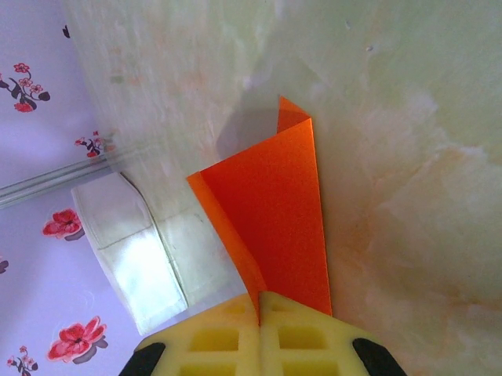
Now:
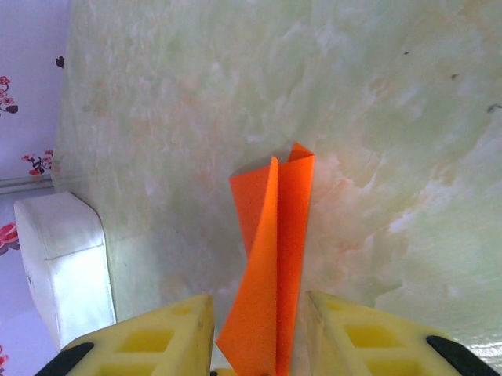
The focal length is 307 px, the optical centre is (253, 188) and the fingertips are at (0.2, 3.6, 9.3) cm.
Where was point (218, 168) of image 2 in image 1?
[219, 138]
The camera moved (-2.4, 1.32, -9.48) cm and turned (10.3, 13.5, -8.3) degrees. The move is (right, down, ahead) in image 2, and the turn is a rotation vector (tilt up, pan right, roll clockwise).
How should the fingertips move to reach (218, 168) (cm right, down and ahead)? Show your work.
Match in image 1: (219, 138)
Lens distortion: small
Without the rotation = (219, 138) rotated by (-10.3, -13.5, 8.3) degrees = (148, 183)
Disparity in x = 148 − 218 = -70 px
Pixels from centre = 148 − 253 = -105 px
Depth = (focal length × move right − pixels from centre × move ahead) ÷ disparity = (307 × (-2.4) − (-105) × (-9.48)) ÷ (-70) = (-736.8 − 995.4) ÷ (-70) = -1732.2 ÷ (-70) = 24.7 cm
Right of the camera = (x − centre x) × depth ÷ focal length = (218 − 253) × 24.7 ÷ 307 = -2.8 cm
Down from the camera = (y − centre y) × depth ÷ focal length = (168 − 188) × 24.7 ÷ 307 = -1.6 cm
Offset = (right, down, depth) − fingertips = (-2.8, -1.6, 24.7) − (0.2, 3.6, 9.3) = (-3.0, -5.2, 15.4) cm
Would the fingertips close on that exact spot? no
